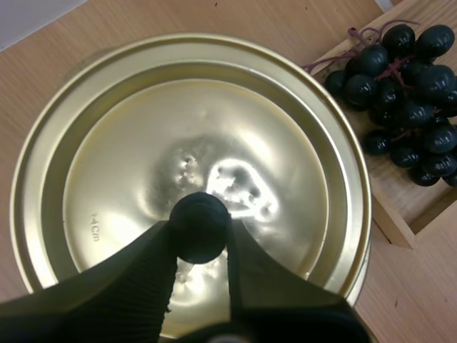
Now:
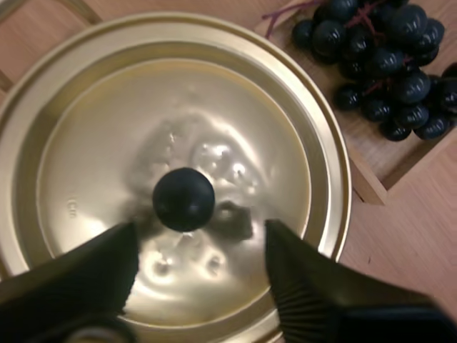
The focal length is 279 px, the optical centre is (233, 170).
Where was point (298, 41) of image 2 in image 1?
[330, 89]
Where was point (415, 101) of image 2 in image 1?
[444, 151]
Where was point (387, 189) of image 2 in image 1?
[415, 233]
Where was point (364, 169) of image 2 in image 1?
[392, 212]
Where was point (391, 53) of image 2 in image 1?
[420, 106]
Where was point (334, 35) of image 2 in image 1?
[365, 88]
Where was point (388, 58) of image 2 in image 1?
[417, 111]
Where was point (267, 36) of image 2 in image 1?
hidden
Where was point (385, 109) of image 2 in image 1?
[413, 156]
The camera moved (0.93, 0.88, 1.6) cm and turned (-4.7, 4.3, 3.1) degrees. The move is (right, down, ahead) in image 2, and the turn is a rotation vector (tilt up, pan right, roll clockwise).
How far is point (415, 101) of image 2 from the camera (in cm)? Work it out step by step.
Match in image 1: (444, 151)
Lens distortion: small
With the camera's turn undone = (444, 151) rotated by (4.7, -4.3, -3.1) degrees = (413, 119)
Parallax in y = 119 - 101 = 18 px
Pixels from centre = 119 - 170 = -51 px
Depth = (focal length × move down - pixels from centre × move ahead) / parallax = (279 × 0.88 - (-51) × 1.6) / 18 = (245.52 - (-81.6)) / 18 = 327.12 / 18 = 18.2 cm
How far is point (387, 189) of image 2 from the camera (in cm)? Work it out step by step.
Match in image 1: (415, 233)
Lens distortion: small
With the camera's turn undone = (415, 233) rotated by (4.7, -4.3, -3.1) degrees = (387, 198)
Parallax in y = 198 - 189 = 9 px, too small to triangulate
Depth by eye ≈ 20.9 cm
